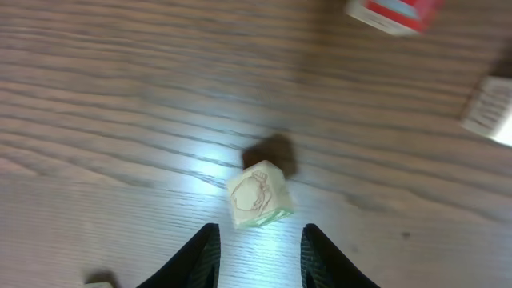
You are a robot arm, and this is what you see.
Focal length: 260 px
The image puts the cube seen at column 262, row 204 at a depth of 6.0 in.
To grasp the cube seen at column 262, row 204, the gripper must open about 1.4 in.
